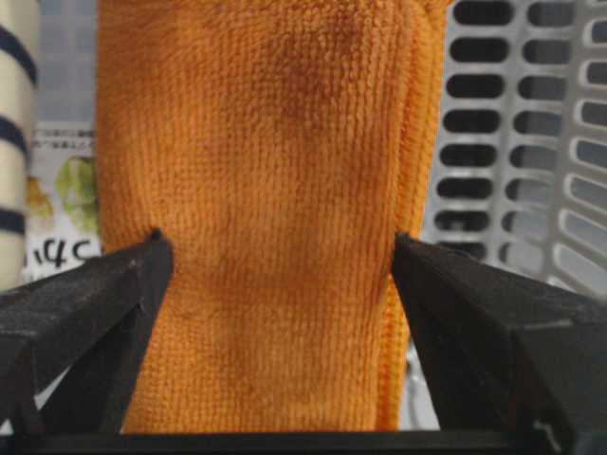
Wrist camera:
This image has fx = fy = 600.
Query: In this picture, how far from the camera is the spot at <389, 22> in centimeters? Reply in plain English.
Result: Along the camera's viewing axis, the spot at <389, 22> is 14.3 centimetres out.
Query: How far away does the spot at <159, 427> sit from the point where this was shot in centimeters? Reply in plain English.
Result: The spot at <159, 427> lies at roughly 16.0 centimetres from the camera.
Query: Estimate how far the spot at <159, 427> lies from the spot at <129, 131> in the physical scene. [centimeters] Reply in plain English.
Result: Measured in 3D, the distance from the spot at <129, 131> to the spot at <159, 427> is 7.8 centimetres.
